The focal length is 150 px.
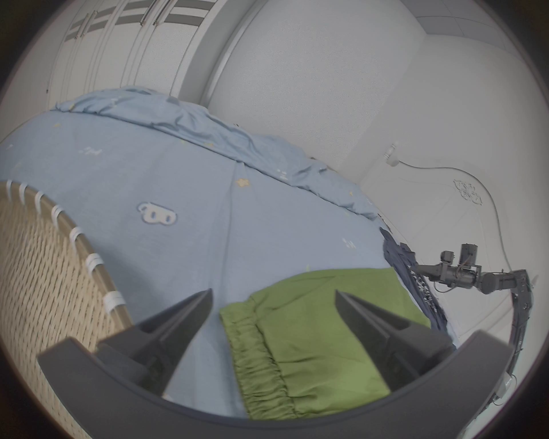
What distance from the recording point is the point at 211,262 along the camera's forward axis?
148 millimetres

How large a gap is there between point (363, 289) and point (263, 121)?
4.746 ft

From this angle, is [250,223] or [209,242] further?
[250,223]

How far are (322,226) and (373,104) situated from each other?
5.874ft

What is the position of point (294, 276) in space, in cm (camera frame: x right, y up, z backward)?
(2.7, -7.5, -18.8)

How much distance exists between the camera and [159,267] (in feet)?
0.37

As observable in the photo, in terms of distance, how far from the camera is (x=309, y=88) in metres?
1.06

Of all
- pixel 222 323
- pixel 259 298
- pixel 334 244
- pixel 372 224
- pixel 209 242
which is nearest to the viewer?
pixel 222 323

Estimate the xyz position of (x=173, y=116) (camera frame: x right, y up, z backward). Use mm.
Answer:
(-291, 300, -325)

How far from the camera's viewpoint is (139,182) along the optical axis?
0.17 metres

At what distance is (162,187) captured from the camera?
0.19 meters

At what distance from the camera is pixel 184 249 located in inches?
5.56

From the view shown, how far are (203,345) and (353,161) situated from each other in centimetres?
181.1

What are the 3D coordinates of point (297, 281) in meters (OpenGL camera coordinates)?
(0.030, -0.078, -0.179)

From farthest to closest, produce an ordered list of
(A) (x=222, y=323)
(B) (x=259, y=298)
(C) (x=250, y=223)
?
1. (C) (x=250, y=223)
2. (B) (x=259, y=298)
3. (A) (x=222, y=323)

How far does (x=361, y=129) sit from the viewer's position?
1.35 m

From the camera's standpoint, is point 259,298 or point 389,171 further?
point 389,171

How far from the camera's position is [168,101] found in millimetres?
330

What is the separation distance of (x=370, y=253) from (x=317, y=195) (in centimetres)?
26.1

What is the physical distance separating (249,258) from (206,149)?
0.33 m

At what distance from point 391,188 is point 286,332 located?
4.138 ft

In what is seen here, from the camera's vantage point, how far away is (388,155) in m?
1.01
